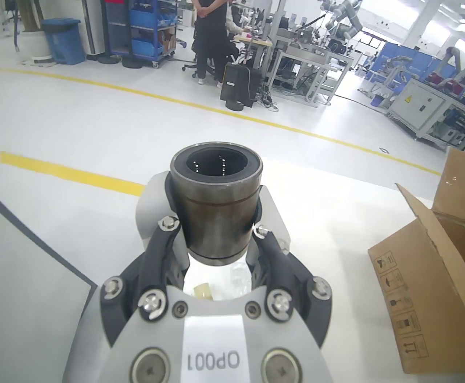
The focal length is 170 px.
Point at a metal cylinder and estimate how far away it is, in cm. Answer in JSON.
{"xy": [217, 178], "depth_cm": 8.5}
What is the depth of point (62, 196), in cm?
99.8
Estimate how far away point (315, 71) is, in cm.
327.5
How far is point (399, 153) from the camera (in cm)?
253.3
